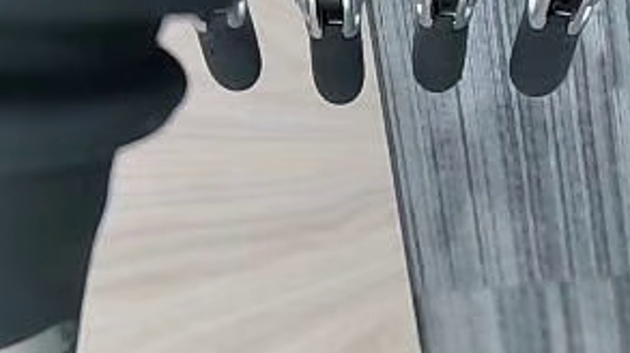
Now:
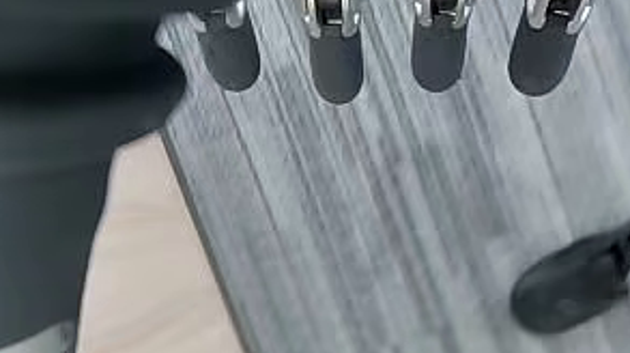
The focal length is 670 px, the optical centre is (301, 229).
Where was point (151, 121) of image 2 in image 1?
on the gripper
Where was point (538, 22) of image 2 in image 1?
on the gripper
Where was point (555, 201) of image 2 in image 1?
out of view
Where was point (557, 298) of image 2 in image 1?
out of view
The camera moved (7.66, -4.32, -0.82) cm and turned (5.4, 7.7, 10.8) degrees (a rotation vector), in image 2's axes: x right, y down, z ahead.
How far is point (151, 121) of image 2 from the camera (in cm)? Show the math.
Same point in image 1: it moves with the camera, so can't triangulate
Estimated depth ≈ 6.4 cm
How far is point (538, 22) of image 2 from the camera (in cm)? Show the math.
Same point in image 1: it moves with the camera, so can't triangulate
Estimated depth ≈ 15.4 cm
